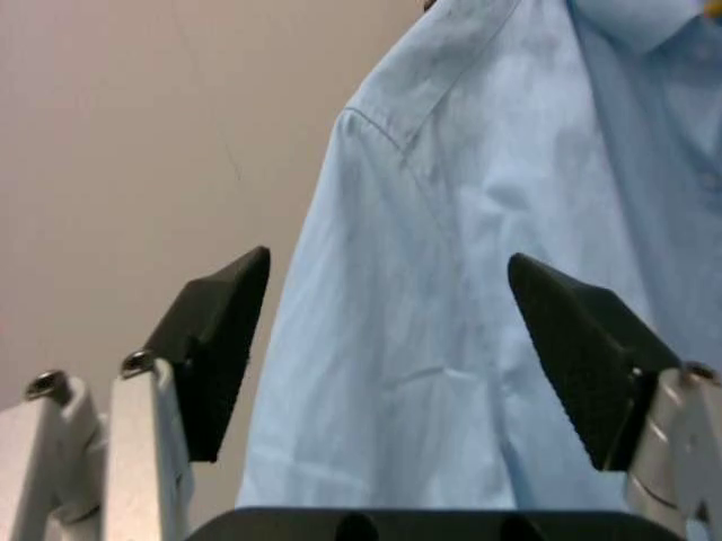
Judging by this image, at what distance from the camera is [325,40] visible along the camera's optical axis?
86.0 centimetres

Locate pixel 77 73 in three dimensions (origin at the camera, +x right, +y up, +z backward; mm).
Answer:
(-464, 246, -598)

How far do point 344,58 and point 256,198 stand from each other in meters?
0.364

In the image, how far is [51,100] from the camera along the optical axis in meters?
0.574

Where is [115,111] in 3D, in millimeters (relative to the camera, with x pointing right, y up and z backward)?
(-415, 207, -620)

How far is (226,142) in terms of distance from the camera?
70.8 cm

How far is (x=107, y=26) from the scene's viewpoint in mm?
631

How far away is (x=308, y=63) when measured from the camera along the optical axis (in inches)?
32.63

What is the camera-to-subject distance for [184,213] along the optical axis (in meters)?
0.645

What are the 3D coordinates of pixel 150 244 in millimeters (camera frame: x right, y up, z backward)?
(-347, 35, -609)

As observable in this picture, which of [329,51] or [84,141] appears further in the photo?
[329,51]

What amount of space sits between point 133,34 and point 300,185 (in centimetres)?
35.7

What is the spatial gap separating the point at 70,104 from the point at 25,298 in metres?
0.243

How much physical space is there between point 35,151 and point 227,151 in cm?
28.6

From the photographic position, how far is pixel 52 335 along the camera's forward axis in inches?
20.57

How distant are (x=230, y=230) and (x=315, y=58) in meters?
0.377

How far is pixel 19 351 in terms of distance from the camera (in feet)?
1.648

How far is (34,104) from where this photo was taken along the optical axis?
22.12 inches

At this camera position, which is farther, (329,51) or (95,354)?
(329,51)

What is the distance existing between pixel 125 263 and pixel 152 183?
0.115 metres
